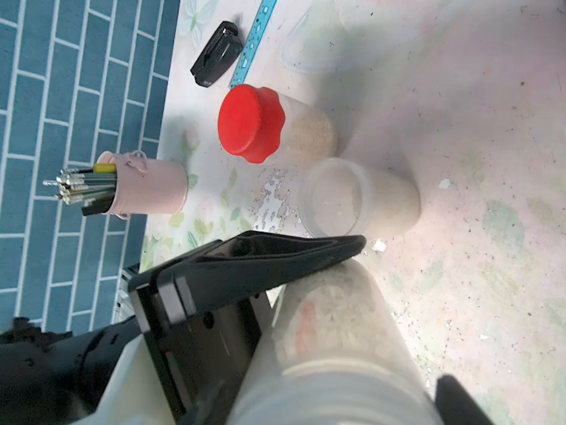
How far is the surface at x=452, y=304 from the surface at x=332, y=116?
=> 24.1 centimetres
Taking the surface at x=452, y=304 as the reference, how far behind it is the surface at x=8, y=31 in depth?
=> 24.7 centimetres
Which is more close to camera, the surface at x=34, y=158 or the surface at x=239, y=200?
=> the surface at x=239, y=200
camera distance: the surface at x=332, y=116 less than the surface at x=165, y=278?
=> no
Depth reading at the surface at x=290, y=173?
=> 47.0 centimetres
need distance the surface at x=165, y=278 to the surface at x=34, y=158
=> 61.4 centimetres
